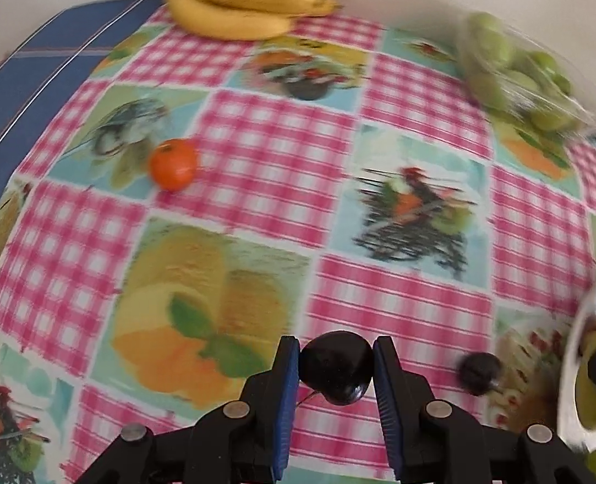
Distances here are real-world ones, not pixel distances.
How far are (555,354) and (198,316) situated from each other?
0.827 ft

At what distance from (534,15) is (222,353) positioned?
484mm

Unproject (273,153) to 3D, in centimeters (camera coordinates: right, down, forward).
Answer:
(-1.9, -6.6, 24.5)

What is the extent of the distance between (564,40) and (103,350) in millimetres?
568

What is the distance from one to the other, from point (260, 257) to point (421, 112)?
0.643ft

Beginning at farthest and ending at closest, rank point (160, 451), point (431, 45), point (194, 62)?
point (431, 45)
point (194, 62)
point (160, 451)

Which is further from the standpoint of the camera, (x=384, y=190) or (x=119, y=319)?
(x=384, y=190)

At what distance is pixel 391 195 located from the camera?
9.27 inches

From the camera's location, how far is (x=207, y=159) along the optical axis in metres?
0.240

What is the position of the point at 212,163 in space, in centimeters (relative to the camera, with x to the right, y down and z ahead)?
(-6.4, -5.8, 23.9)

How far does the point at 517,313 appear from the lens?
0.200 metres

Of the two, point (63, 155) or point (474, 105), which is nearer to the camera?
point (63, 155)

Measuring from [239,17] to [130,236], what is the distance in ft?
0.809

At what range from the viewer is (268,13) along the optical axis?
0.291 m

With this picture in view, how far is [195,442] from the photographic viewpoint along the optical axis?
63mm

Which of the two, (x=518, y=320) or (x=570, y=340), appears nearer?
(x=570, y=340)

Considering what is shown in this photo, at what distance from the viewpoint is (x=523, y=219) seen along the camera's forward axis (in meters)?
0.234

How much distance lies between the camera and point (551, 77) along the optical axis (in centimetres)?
25.9

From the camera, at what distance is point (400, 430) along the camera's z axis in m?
0.068

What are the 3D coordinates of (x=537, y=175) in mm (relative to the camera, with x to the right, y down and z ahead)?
(224, -67, 257)

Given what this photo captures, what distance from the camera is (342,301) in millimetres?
200

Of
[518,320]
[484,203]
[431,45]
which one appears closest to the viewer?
[518,320]

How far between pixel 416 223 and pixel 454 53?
0.276 metres
